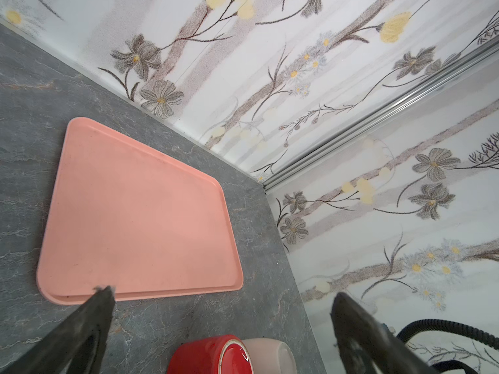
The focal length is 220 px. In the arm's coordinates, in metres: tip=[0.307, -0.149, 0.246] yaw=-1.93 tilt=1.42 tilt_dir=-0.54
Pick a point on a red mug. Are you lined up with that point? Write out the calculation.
Red mug: pixel (215, 355)
Where the gripper would land if lowered vertically: below the picture
Error right in the picture ≈ 0.165 m
Error up in the picture ≈ 0.032 m
Picture right, in the arm's axes = (cos(yaw), sin(yaw)) = (cos(-1.93), sin(-1.93)) = (-0.352, -0.936)
Picture up, in the arm's axes = (-sin(yaw), cos(yaw)) = (0.936, -0.352)
Move = error right · picture right + error up · picture up = 0.165 · (-0.352, -0.936) + 0.032 · (0.936, -0.352) = (-0.028, -0.166) m
Goal = tip + move = (0.307, -0.149) + (-0.028, -0.166) = (0.279, -0.315) m
Distance to move = √((-0.028)² + (-0.166)²) = 0.168 m
Lined up (within 0.02 m)? 0.168 ≥ 0.02, so no
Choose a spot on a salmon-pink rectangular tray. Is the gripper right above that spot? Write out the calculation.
Salmon-pink rectangular tray: pixel (139, 233)
Where the gripper would land if lowered vertically: below the picture
Error right in the picture ≈ 0.063 m
Error up in the picture ≈ 0.176 m
Picture right, in the arm's axes = (cos(yaw), sin(yaw)) = (cos(-1.93), sin(-1.93)) = (-0.352, -0.936)
Picture up, in the arm's axes = (-sin(yaw), cos(yaw)) = (0.936, -0.352)
Move = error right · picture right + error up · picture up = 0.063 · (-0.352, -0.936) + 0.176 · (0.936, -0.352) = (0.143, -0.121) m
Goal = tip + move = (0.307, -0.149) + (0.143, -0.121) = (0.450, -0.270) m
Distance to move = √(0.143² + (-0.121)²) = 0.187 m
Lined up (within 0.02 m)? 0.187 ≥ 0.02, so no
